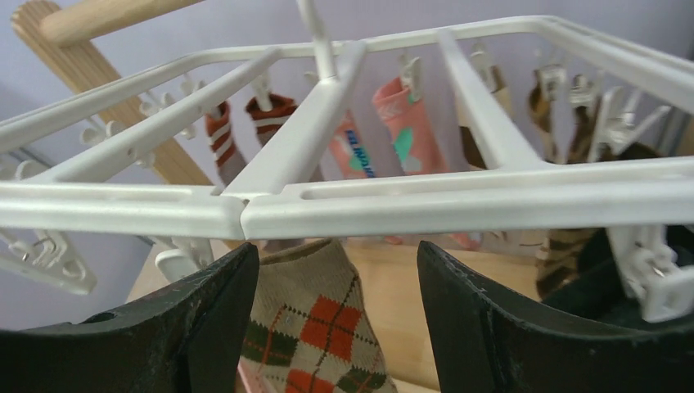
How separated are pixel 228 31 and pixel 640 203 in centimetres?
56.6

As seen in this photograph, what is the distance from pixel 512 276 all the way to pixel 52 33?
661 mm

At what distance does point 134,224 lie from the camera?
13.4 cm

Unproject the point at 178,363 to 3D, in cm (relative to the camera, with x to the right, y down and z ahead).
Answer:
(-3.7, 3.6, 7.7)

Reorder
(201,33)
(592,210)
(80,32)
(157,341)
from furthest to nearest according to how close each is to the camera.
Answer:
(201,33)
(80,32)
(592,210)
(157,341)

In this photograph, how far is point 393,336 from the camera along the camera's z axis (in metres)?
0.597

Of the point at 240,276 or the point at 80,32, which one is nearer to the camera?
the point at 240,276

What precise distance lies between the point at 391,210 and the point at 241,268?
0.055 meters

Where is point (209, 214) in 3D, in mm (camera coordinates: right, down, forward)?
(-49, 6, 126)

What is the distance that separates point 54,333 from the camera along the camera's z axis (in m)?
0.044

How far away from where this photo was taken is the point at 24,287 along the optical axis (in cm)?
75.9

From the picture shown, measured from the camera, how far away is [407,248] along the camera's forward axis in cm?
65.7

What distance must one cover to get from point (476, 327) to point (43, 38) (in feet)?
1.465

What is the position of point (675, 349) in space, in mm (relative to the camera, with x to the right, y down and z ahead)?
(36, 16, 38)

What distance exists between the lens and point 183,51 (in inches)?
22.52

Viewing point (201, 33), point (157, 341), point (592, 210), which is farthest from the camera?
point (201, 33)

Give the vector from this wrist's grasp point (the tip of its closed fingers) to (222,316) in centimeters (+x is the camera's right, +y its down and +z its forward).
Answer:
(-3.2, 1.4, -4.7)

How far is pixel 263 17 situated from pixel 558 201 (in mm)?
514

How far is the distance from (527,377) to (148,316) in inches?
2.86

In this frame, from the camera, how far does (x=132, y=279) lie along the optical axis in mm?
982

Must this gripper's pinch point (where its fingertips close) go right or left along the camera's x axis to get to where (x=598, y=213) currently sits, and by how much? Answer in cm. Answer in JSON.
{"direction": "right", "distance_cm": 8.2}

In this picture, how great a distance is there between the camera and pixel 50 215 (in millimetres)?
142

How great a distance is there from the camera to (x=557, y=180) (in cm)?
11.8

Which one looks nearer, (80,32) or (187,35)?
(80,32)

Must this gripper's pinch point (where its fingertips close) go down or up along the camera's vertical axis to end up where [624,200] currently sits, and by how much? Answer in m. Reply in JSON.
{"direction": "up", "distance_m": 0.020}

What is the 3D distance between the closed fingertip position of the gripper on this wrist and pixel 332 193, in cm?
2.8

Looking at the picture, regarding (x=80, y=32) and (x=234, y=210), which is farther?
(x=80, y=32)
